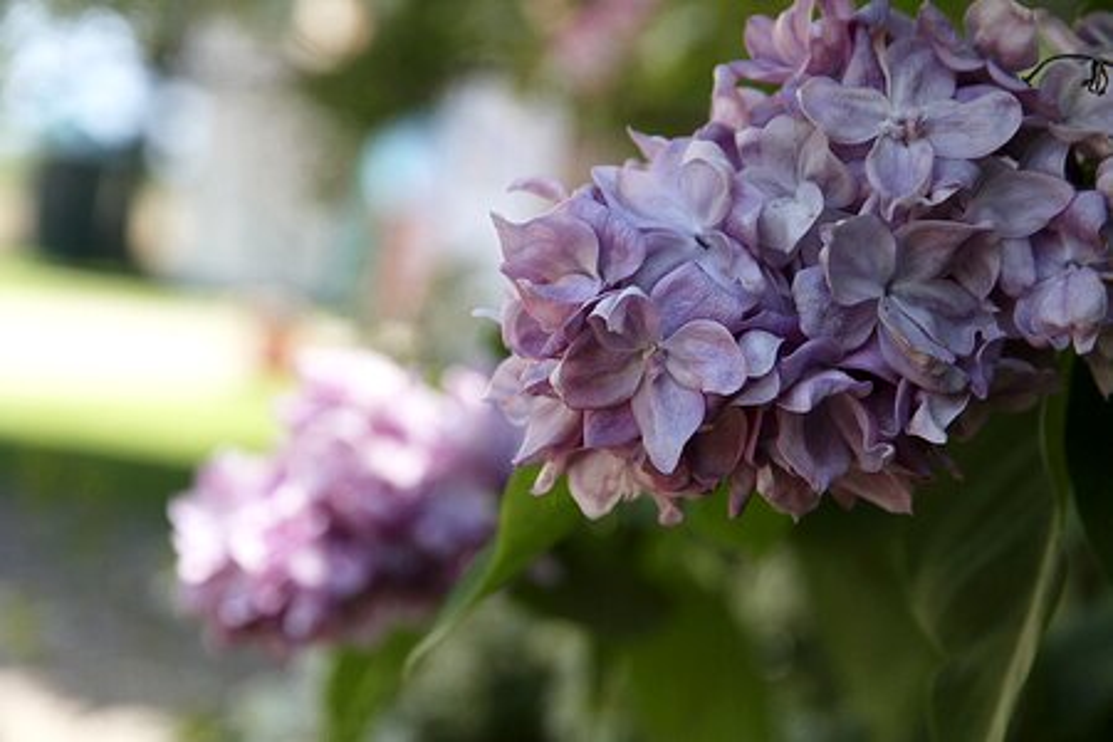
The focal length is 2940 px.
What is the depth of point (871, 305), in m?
0.327
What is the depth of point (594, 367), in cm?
32.2
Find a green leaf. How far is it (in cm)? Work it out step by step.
Position in the image: (505, 552)
Edge pixels: (406, 671), (562, 481)
Apparent size = sqrt((562 - 406)^2 + (671 - 481)^2) = 246 px
True size: about 3.3 cm
Distance = focal length * true size / apparent size = 2940 * 3.3 / 246 = 39.4 cm
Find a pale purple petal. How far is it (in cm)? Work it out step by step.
Position in the image: (1020, 204)
Edge pixels: (965, 216), (1072, 191)
Apparent size = sqrt((1072 - 965)^2 + (216 - 191)^2) = 110 px
True size: about 1.2 cm
Distance = focal length * true size / apparent size = 2940 * 1.2 / 110 = 32.1 cm
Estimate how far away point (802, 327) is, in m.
0.323
